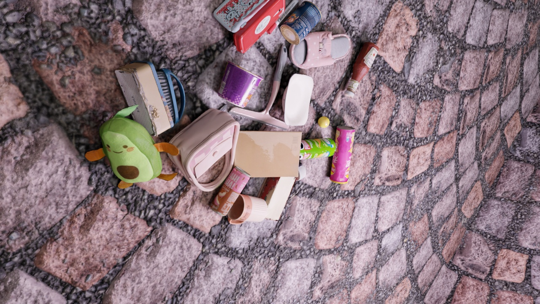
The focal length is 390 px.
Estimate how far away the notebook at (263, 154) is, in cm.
120.4
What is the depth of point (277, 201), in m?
1.25
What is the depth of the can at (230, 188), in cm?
116.6
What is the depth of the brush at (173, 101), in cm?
96.9
